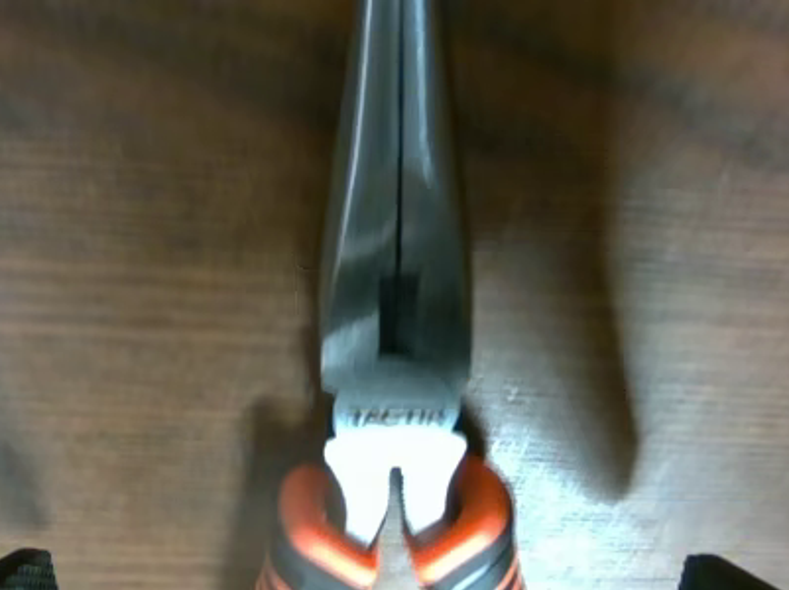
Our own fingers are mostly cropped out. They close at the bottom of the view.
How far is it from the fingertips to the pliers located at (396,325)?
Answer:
0.042 m
